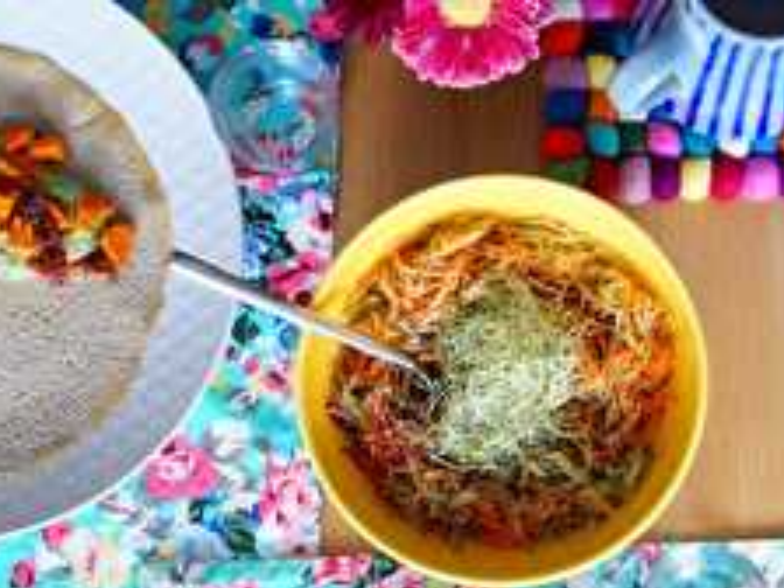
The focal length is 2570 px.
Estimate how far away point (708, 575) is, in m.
1.251
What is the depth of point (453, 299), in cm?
119.3
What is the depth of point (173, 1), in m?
1.279
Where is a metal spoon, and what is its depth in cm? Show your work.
Pixel: (288, 309)
Opposite edges: (173, 257), (428, 376)
Apparent size = sqrt((428 - 173)**2 + (376 - 257)**2) = 281 px
Actual size ~ 12.6 cm
Distance from the camera = focal length * actual size / apparent size = 2570 * 12.6 / 281 = 115.2 cm
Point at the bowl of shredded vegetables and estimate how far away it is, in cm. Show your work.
Pixel: (505, 383)
Opposite edges: (439, 575), (568, 187)
Apparent size = sqrt((568 - 439)**2 + (575 - 187)**2) = 409 px
Actual size ~ 19.0 cm
Distance from the camera = focal length * actual size / apparent size = 2570 * 19.0 / 409 = 119.4 cm
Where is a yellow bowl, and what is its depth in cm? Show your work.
Pixel: (481, 554)
Opposite edges: (463, 582), (544, 180)
Apparent size = sqrt((544 - 463)**2 + (582 - 180)**2) = 410 px
Actual size ~ 18.8 cm
Distance from the camera = focal length * actual size / apparent size = 2570 * 18.8 / 410 = 117.8 cm
